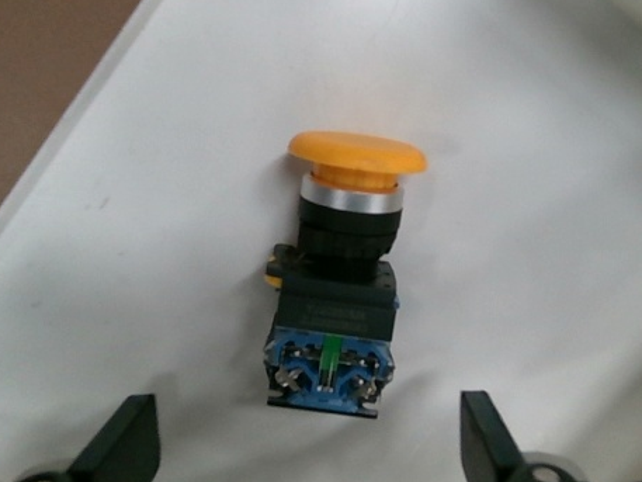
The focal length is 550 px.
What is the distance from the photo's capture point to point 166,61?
16.2 centimetres

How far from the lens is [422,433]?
0.193 metres

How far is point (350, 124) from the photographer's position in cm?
16.6

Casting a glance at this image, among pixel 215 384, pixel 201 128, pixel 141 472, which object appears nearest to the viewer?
pixel 141 472

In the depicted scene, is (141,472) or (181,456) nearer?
(141,472)

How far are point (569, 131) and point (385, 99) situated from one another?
2.31 inches

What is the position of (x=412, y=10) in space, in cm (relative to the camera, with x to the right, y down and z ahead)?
(2.7, -6.9, 15.7)

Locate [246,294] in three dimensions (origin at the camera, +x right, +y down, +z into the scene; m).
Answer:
(-0.024, 0.017, 0.182)

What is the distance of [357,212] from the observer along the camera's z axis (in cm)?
14.7

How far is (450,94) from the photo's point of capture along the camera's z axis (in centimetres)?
16.3

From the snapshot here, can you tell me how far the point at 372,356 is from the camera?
0.155 metres

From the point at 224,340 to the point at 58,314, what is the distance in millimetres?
55

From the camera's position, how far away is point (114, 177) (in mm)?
172

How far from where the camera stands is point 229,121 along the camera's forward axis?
6.57 inches

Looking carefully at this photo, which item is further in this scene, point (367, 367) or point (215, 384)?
point (215, 384)

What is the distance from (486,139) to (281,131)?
64mm

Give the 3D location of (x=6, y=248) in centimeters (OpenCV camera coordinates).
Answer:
(-10.1, 0.2, 17.8)

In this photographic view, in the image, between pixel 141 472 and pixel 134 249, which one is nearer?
pixel 141 472

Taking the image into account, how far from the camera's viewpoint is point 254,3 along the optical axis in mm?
157

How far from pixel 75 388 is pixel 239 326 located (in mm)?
62

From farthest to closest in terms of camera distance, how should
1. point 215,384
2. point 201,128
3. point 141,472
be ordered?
1. point 215,384
2. point 201,128
3. point 141,472

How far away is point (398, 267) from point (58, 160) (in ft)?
0.367

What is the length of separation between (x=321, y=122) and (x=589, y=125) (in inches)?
3.30
